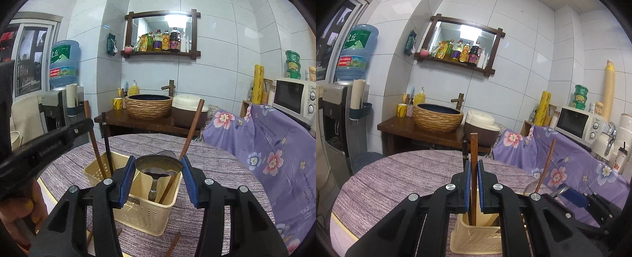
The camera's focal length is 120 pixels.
Operator: Give me the depth of the point at <432, 77>. Answer in millimetres. Just the number.
Robot: 1006
Operator: The upright chopstick at <473, 150> and the point at <423, 82>: which of them is farther from the lens?
Robot: point at <423, 82>
Operator: Tell me the distance from the viewpoint to the point at <508, 122>. Answer in millimetres. Just the number.
Robot: 1269
